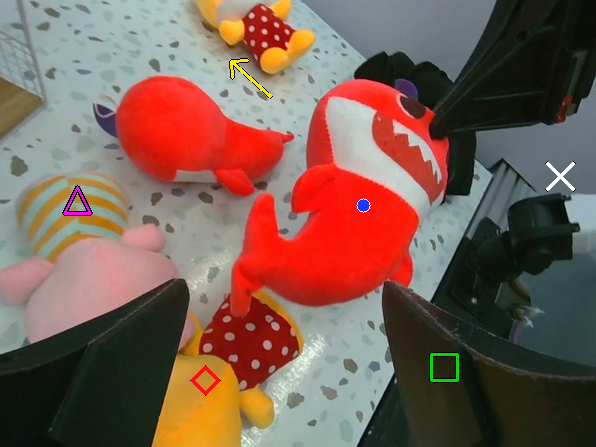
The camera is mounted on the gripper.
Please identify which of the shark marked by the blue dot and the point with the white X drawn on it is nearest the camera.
shark marked by the blue dot

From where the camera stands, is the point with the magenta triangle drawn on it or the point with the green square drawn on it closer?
point with the green square drawn on it

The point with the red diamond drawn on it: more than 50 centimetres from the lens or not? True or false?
False

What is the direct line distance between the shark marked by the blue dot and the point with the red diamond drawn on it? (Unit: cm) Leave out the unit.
17.5

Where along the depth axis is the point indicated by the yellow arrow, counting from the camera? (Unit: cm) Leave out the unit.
56.7

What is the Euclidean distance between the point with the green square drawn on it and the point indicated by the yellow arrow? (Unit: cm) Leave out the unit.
58.3

